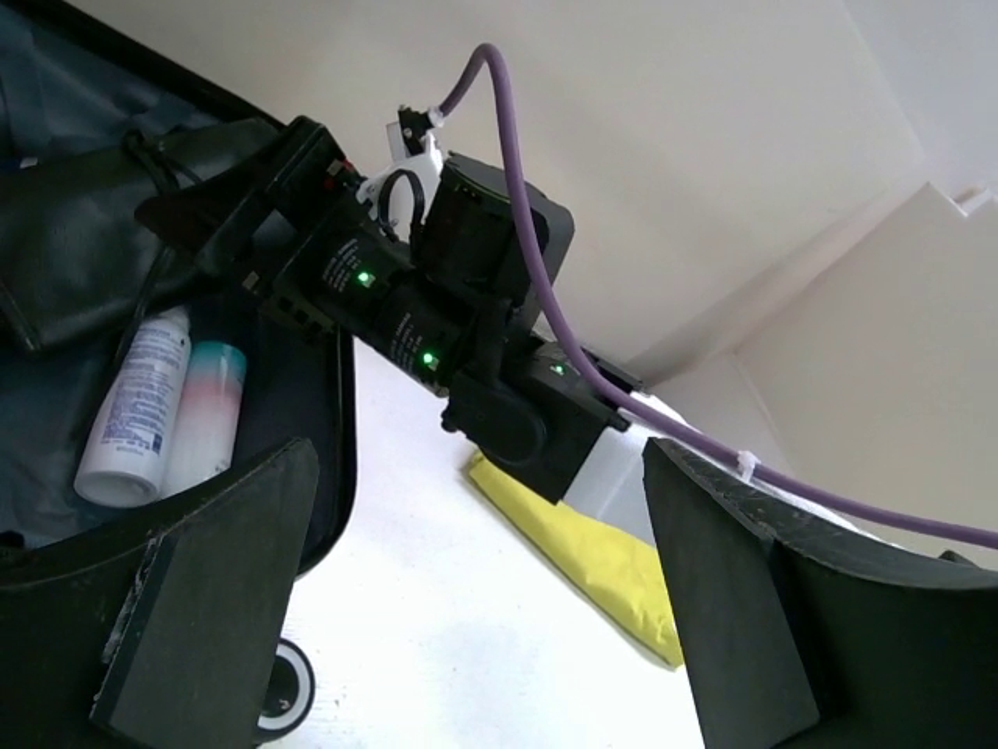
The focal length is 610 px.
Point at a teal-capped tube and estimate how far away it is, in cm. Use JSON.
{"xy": [209, 414], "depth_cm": 40.7}
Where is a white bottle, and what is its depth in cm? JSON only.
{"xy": [138, 411], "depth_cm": 36.9}
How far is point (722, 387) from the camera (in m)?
1.01
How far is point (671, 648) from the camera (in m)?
0.65
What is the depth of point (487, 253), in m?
0.29
